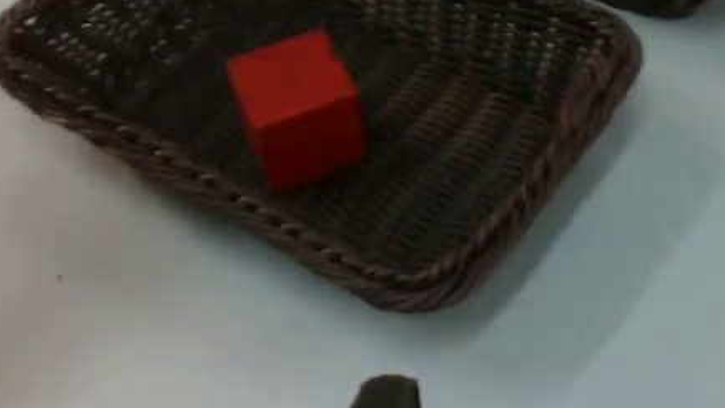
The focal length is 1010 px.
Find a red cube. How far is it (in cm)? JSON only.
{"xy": [298, 99], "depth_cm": 46.7}
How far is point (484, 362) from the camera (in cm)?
44.3
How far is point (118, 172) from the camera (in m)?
0.52
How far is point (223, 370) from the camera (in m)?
0.44
